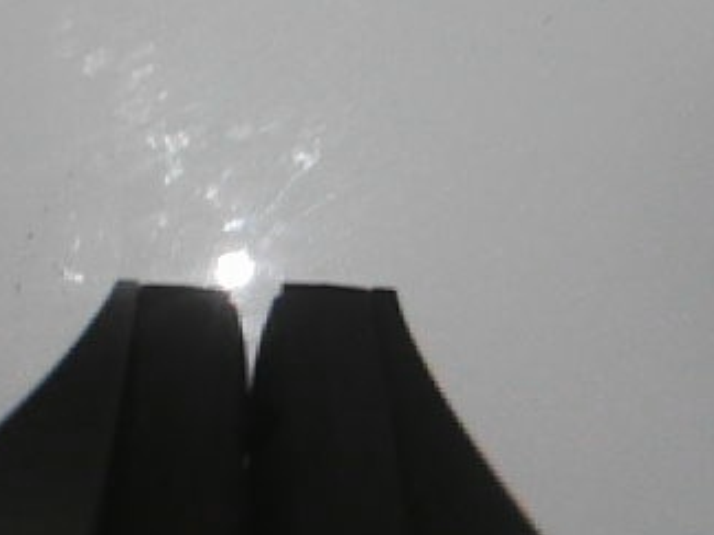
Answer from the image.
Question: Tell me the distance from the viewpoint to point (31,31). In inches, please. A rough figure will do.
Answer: 17 in

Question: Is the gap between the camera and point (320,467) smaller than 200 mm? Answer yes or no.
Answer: Yes

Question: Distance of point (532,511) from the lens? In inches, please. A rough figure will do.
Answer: 13 in

